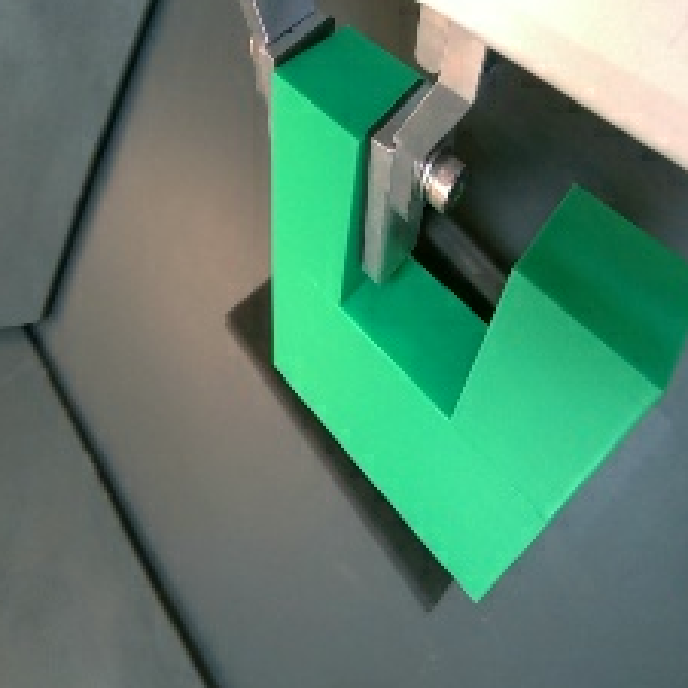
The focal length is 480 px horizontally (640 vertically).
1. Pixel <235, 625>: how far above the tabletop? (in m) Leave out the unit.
0.000
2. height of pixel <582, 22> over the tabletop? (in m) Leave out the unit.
0.124
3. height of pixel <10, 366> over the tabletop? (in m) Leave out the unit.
0.018
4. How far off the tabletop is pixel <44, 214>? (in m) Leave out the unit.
0.019
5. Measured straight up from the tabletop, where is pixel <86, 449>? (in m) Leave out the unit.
0.000
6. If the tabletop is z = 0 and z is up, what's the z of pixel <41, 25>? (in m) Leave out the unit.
0.040
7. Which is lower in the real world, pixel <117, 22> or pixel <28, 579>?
pixel <117, 22>
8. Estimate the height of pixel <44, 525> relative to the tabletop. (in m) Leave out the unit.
0.033
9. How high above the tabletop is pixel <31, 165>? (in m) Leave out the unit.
0.029
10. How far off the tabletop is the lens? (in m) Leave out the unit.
0.200
